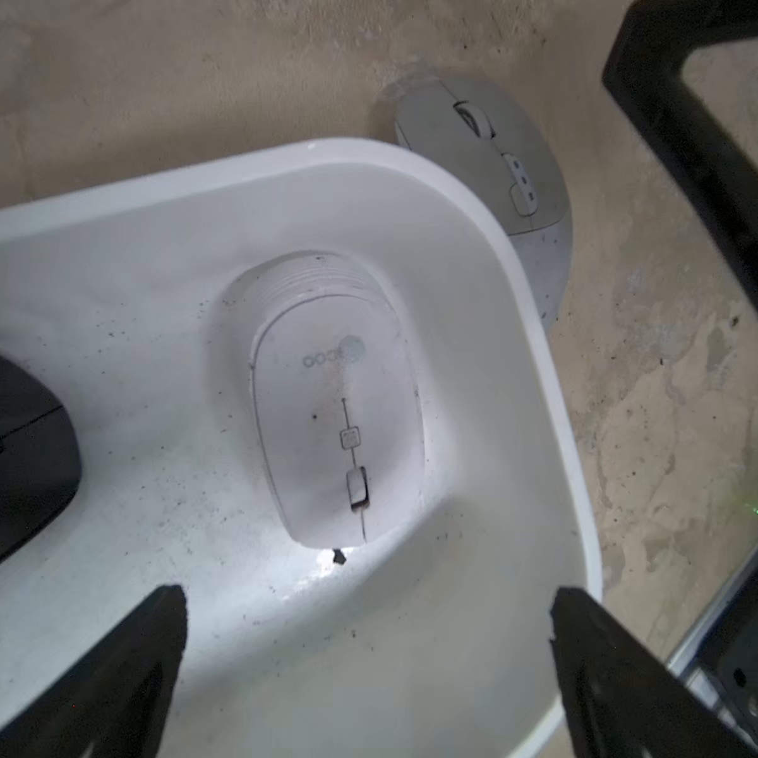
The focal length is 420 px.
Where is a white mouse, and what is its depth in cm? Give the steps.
Location: (496, 159)
Opposite edges: (427, 84), (570, 263)
Size in the image = sqrt((570 - 427)^2 + (263 - 84)^2) = 229 px
Actual size: about 8.1 cm
Depth = focal length * actual size / size in the image = 420 * 8.1 / 229 = 14.9 cm
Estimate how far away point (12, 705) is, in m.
0.132
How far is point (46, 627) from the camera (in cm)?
13.5
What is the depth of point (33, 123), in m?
0.131
